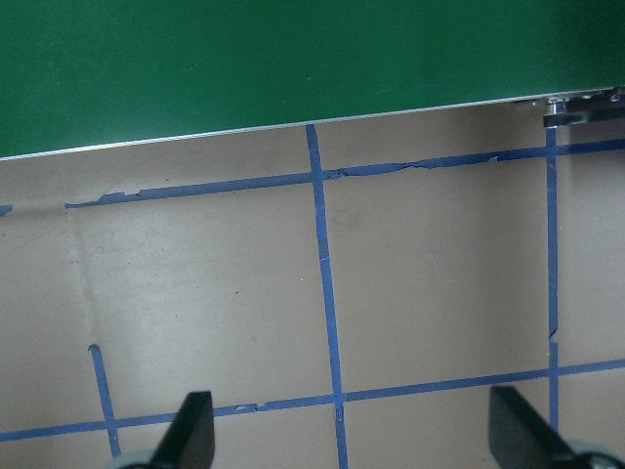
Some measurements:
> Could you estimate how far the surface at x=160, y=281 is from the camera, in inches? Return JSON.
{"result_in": 18.2}
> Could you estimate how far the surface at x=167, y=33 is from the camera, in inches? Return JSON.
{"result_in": 14.0}
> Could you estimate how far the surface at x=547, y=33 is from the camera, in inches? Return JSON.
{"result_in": 14.4}
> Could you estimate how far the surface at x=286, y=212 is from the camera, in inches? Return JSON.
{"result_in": 17.9}
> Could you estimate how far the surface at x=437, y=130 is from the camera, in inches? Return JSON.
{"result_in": 17.6}
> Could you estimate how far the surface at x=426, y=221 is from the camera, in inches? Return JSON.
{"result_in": 18.2}
